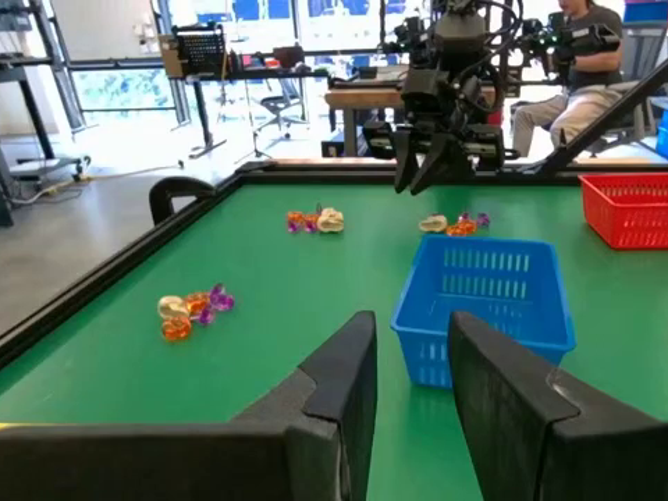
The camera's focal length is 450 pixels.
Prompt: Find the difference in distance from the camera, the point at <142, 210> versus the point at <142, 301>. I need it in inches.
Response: 120 inches

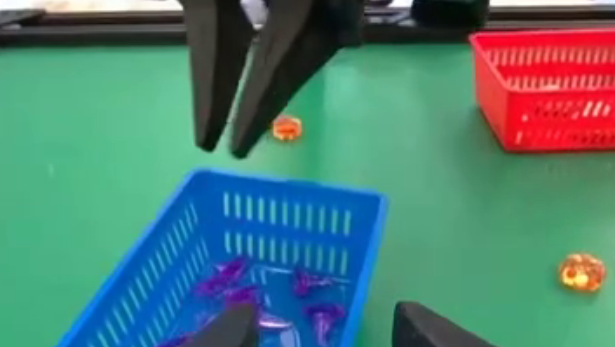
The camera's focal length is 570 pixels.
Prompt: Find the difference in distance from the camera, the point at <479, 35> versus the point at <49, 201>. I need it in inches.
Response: 4 inches

